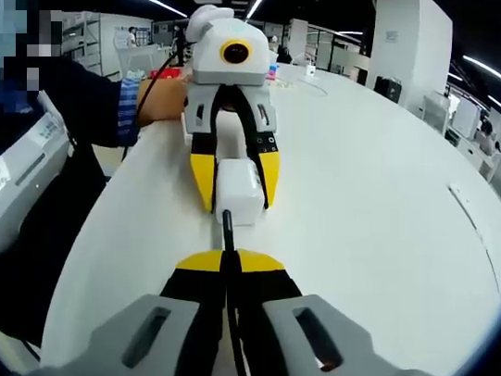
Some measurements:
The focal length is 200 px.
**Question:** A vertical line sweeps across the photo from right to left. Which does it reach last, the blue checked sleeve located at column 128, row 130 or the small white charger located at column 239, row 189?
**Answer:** the blue checked sleeve

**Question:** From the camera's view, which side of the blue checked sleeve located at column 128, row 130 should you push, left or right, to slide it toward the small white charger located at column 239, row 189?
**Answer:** left

